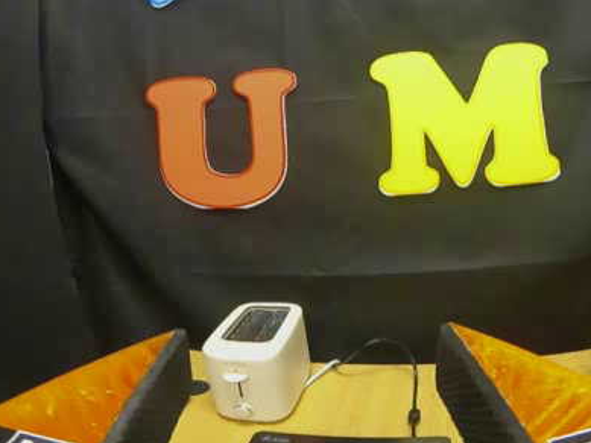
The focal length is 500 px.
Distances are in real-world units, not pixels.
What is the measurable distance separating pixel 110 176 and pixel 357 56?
598 mm

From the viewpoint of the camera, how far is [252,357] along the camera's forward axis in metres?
0.68

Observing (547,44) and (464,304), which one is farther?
(464,304)

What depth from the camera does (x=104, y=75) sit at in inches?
37.84

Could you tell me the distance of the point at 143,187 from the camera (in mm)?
996

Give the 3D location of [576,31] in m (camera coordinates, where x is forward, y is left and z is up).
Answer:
(0.727, -0.527, 0.378)

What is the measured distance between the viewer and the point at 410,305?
0.93 meters

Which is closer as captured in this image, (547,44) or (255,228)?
(547,44)

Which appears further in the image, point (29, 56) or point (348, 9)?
point (29, 56)

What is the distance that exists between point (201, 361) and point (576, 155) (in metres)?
0.85

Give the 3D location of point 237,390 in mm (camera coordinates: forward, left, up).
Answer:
(691, 87, -293)

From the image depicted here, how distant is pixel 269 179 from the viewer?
93.5cm

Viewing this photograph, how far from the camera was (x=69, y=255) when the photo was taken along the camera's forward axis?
105.2 cm

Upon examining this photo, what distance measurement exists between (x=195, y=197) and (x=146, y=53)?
36.0cm

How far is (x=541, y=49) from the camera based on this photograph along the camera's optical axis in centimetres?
75.7

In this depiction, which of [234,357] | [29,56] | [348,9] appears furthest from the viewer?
[29,56]

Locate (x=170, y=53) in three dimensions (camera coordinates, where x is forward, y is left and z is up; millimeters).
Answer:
(921, 263, 382)

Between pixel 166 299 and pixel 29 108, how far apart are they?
56.8 cm

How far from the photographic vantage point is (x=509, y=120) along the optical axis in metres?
0.81

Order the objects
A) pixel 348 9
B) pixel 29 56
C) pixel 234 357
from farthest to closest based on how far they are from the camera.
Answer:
pixel 29 56
pixel 348 9
pixel 234 357

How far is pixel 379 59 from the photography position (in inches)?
32.83

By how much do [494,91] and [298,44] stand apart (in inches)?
15.14

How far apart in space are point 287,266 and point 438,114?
44.1cm
